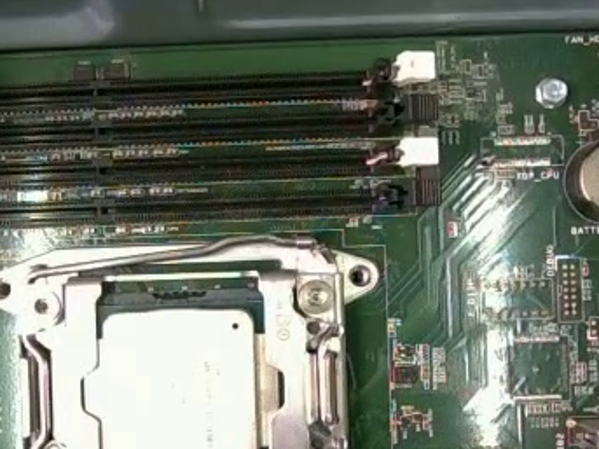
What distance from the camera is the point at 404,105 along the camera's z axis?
0.562 ft

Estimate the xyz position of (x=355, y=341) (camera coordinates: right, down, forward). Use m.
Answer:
(0.014, 0.031, 0.183)

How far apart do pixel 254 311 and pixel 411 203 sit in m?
0.047

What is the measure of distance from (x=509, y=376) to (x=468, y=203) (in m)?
0.046

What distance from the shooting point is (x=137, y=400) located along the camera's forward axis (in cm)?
16.8

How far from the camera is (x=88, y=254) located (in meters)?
0.176

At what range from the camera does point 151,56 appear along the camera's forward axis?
18.3 centimetres

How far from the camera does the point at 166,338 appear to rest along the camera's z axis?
170mm

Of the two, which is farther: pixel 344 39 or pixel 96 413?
pixel 344 39

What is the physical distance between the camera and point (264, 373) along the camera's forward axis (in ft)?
0.566

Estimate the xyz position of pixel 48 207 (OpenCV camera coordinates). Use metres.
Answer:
(-0.066, -0.005, 0.176)

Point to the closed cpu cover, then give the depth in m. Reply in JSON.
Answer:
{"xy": [60, 404], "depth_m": 0.167}

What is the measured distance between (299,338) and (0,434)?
0.082 metres

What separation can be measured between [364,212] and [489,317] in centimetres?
4.3

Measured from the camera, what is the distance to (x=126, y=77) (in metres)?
0.180

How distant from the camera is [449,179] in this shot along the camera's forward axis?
18.8cm
